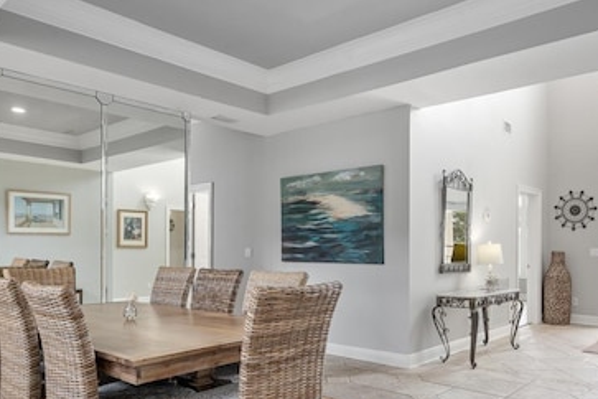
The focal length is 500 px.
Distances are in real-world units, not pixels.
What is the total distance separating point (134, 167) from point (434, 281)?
3.16m

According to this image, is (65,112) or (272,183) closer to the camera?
(65,112)

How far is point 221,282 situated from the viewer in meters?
3.58

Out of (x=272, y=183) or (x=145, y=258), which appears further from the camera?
(x=272, y=183)

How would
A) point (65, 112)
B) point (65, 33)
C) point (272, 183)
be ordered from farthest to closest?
point (272, 183) > point (65, 112) > point (65, 33)

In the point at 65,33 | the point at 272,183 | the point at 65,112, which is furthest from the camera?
the point at 272,183

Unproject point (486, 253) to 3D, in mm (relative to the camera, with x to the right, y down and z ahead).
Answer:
(2111, 601, 5313)

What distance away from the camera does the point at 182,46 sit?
4509mm

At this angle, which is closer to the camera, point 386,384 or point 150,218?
point 386,384

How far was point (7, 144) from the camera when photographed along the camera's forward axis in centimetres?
436

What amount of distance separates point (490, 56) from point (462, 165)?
2.12m

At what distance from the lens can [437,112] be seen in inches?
202

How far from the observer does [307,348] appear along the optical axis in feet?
6.58

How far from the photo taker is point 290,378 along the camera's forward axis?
77.1 inches

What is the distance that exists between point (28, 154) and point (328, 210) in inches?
107

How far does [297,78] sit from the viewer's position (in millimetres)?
4901

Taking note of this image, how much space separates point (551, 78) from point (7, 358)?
157 inches

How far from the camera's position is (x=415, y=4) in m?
3.66

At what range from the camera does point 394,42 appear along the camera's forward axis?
4107 millimetres

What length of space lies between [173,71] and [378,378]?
322 cm

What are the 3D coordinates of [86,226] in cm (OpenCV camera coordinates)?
(-186, 26, 466)

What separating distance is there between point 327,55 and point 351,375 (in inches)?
114

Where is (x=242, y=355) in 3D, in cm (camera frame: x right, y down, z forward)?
(-20, 58, 182)
